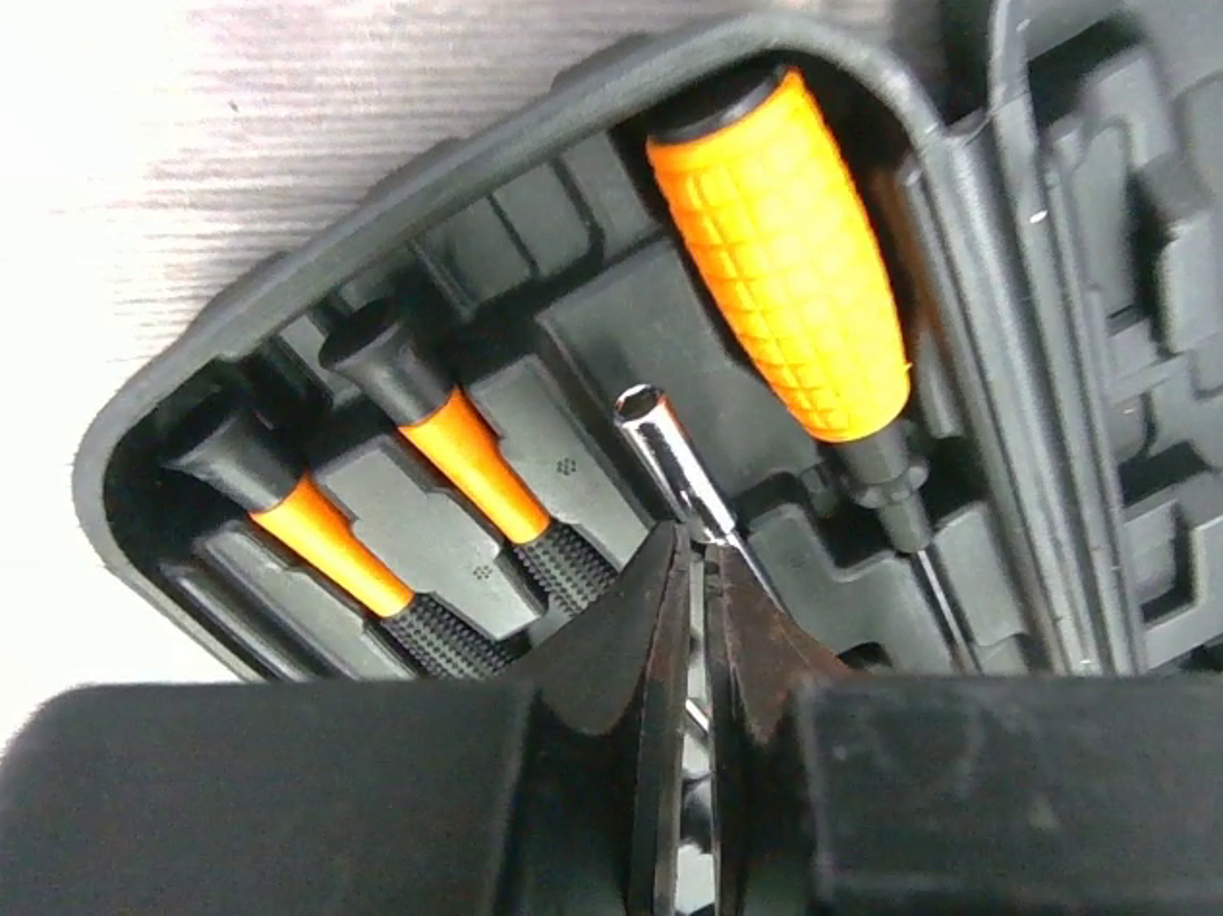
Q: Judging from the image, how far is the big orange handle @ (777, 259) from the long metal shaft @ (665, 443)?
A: Straight line: 0.040 m.
